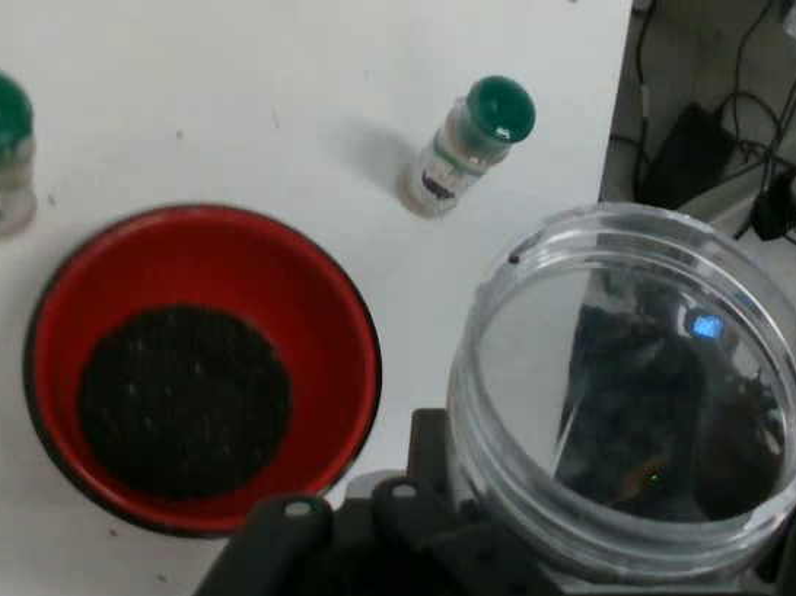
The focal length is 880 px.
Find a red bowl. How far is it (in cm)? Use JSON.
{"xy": [199, 365], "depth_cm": 43.5}
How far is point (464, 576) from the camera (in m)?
0.11
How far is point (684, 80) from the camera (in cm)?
133.7
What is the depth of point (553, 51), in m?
0.59
